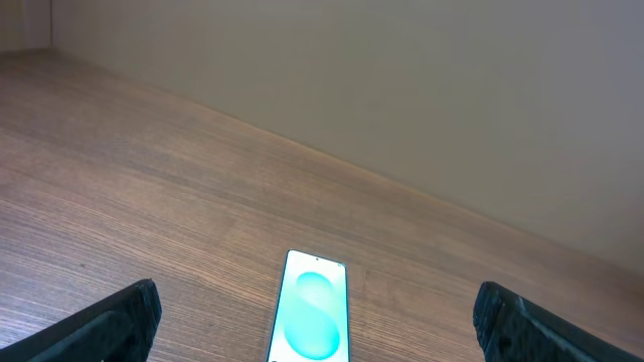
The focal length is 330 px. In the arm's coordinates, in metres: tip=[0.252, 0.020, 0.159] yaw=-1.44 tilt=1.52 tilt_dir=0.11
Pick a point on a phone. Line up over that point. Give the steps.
Phone: pixel (309, 336)
Going straight down, the gripper lands: below the image
Gap right in the image: about 0.052 m
Gap up in the image: about 0.113 m
Image right, in the arm's axes = (cos(yaw), sin(yaw)) = (cos(-1.44), sin(-1.44)) = (0.130, -0.991)
Image up, in the arm's axes = (-sin(yaw), cos(yaw)) = (0.991, 0.130)
Move = gap right * image right + gap up * image up = 0.052 * (0.130, -0.991) + 0.113 * (0.991, 0.130) = (0.119, -0.037) m
Target = tip + move = (0.252, 0.020) + (0.119, -0.037) = (0.371, -0.017) m
Length of the move = sqrt(0.119^2 + (-0.037)^2) = 0.125 m
Lined up before the move (within 0.02 m)? 0.125 >= 0.02, so no
